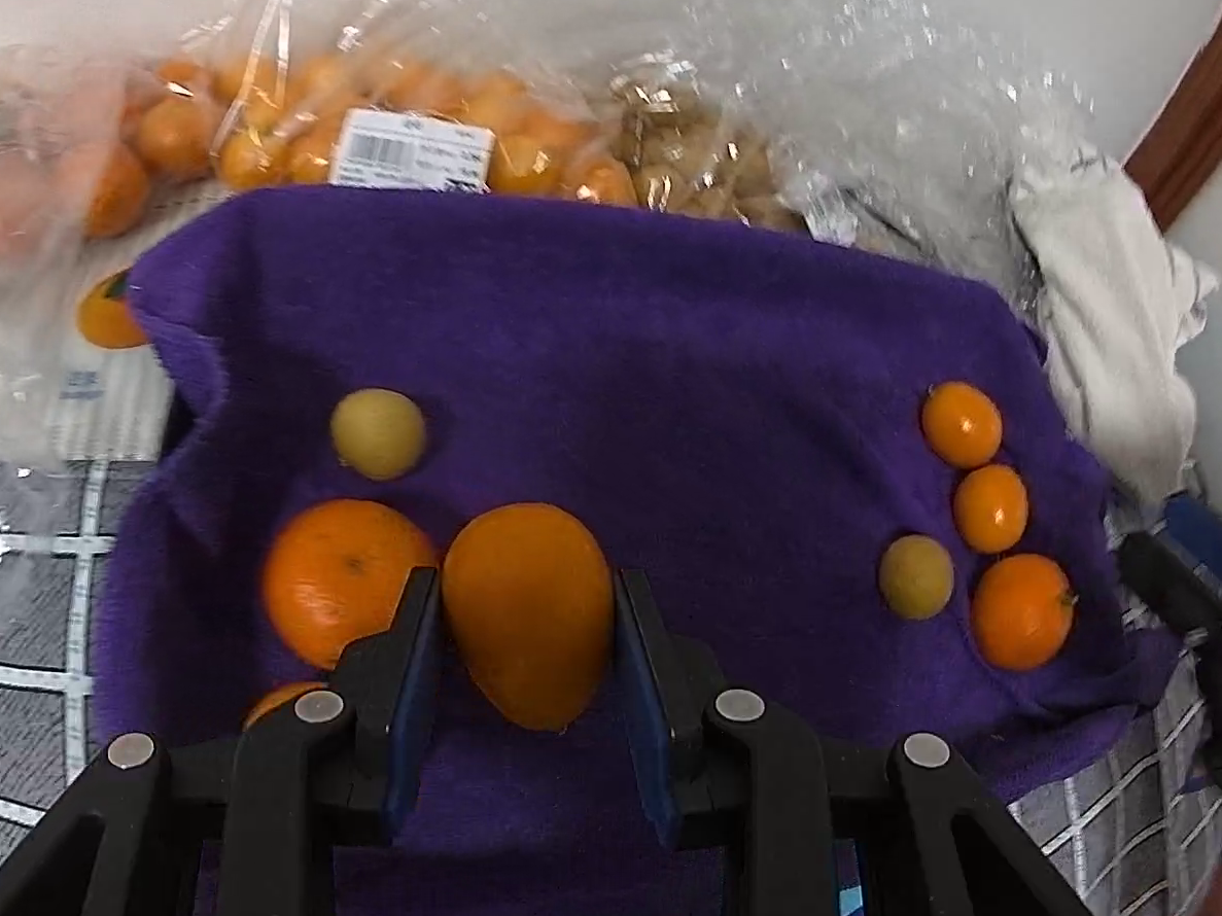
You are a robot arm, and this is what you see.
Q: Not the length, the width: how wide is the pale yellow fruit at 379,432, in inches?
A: About 1.0 inches.
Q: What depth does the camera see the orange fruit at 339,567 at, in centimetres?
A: About 13.1 centimetres.
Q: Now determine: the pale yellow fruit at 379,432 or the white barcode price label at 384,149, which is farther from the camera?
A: The white barcode price label.
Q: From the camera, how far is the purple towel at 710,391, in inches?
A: About 8.3 inches.
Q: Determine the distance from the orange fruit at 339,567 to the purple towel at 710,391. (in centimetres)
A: About 13.8 centimetres.
